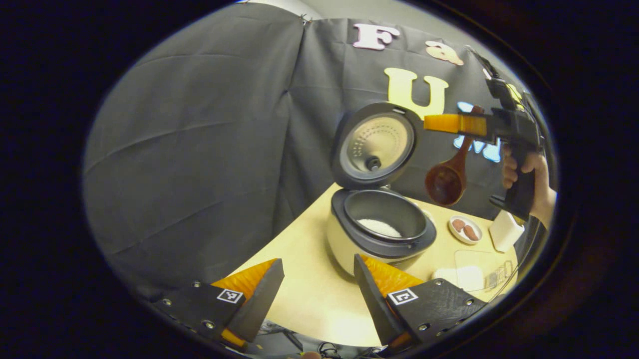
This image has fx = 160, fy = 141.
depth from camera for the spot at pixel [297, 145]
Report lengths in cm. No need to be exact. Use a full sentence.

Along the camera's viewing axis, the spot at pixel [297, 145] is 94 cm out.

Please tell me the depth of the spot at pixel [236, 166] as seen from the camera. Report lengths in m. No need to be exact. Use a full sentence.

The distance from the camera to the spot at pixel [236, 166] is 0.69 m.

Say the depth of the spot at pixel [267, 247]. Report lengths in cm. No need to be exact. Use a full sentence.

The z-distance from the camera to the spot at pixel [267, 247] is 41 cm.

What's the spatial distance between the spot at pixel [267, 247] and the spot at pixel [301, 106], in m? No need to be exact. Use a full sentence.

As the crow flies, the spot at pixel [267, 247] to the spot at pixel [301, 106] is 0.85 m.

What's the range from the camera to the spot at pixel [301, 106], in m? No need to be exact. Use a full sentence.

The camera is separated from the spot at pixel [301, 106] by 0.84 m.

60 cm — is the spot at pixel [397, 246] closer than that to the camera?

yes

